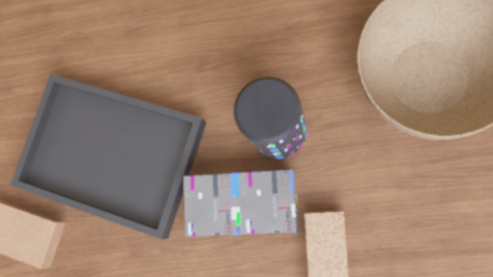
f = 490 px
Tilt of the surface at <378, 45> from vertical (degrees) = 41
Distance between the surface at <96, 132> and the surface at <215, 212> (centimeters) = 19.8
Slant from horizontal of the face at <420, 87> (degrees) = 0
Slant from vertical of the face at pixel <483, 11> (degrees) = 20
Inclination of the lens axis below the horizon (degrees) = 76
